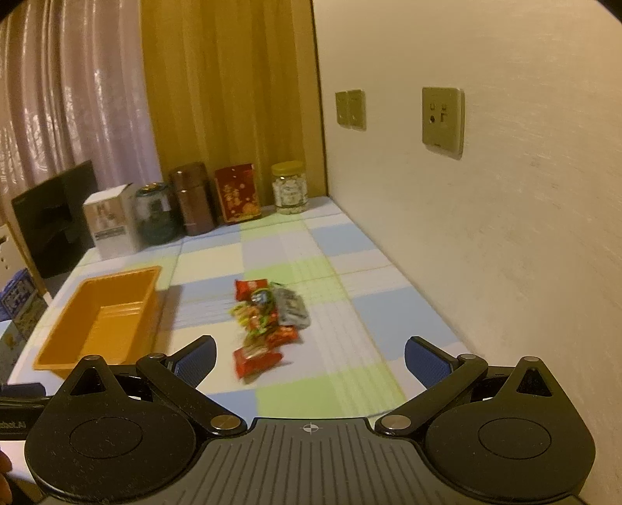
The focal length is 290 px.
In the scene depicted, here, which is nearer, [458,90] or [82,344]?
[458,90]

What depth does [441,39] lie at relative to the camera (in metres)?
0.25

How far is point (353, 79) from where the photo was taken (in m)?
0.53

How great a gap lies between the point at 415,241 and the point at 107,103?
69.46 inches

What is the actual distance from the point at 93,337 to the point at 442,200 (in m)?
0.65

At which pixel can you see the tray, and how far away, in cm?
(104, 318), 49.0 cm

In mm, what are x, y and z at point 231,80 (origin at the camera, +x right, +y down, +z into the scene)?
(-218, -531, 675)

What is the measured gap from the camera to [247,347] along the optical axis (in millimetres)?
378

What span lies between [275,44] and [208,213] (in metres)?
0.53

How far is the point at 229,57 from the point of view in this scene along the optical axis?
0.63 meters

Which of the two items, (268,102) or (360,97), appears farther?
(268,102)

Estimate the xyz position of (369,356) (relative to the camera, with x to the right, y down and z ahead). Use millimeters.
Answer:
(82, 119, 378)

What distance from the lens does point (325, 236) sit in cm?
69.3

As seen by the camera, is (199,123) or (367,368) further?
(199,123)

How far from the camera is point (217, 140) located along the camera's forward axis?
756 millimetres

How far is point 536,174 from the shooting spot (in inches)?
7.93

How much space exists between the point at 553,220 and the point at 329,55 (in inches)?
26.93

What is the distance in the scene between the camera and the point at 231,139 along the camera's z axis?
0.77 m
